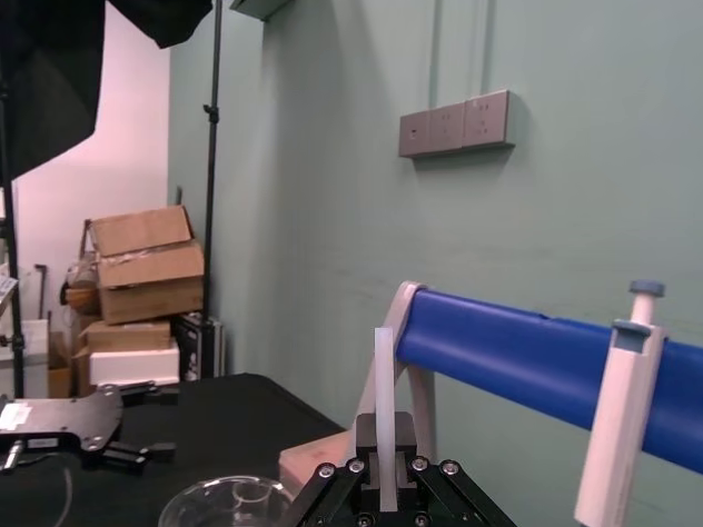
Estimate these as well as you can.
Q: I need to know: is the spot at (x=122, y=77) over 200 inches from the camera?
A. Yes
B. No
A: B.
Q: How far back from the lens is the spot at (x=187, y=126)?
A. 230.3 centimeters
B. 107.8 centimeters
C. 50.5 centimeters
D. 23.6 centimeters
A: A.
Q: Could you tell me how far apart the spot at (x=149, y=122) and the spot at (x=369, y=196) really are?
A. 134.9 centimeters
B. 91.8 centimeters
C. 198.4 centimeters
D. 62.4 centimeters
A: C.
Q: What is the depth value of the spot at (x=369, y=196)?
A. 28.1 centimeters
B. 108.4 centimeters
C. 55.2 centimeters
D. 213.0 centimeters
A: B.
